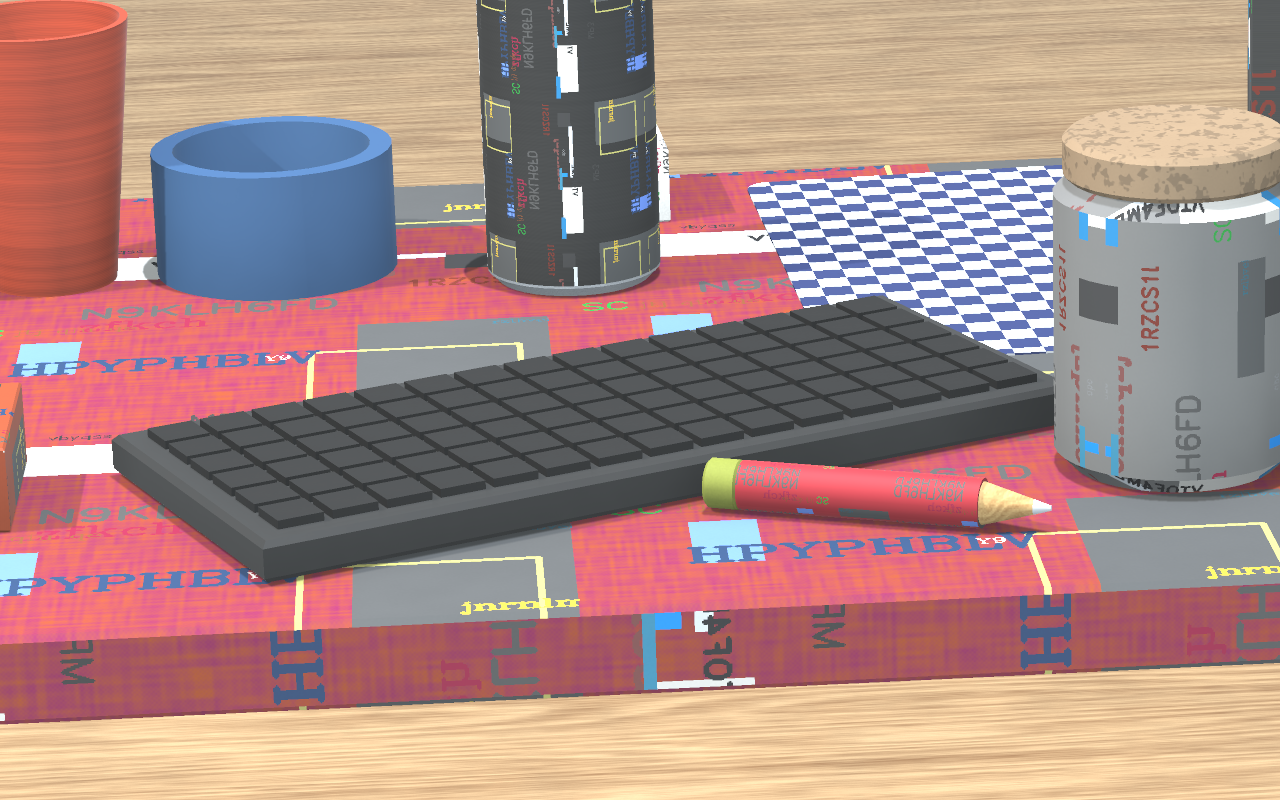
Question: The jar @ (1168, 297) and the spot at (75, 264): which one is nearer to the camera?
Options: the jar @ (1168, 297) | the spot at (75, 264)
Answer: the jar @ (1168, 297)

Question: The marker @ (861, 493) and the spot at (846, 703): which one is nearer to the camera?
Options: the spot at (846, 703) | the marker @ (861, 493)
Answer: the marker @ (861, 493)

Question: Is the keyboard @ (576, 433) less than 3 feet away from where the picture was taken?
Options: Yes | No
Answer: No

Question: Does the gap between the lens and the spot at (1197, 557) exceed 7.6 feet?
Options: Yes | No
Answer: No

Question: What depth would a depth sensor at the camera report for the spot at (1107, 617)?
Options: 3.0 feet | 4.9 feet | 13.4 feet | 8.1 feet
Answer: 4.9 feet

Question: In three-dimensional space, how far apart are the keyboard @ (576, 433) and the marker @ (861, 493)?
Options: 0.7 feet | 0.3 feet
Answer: 0.3 feet

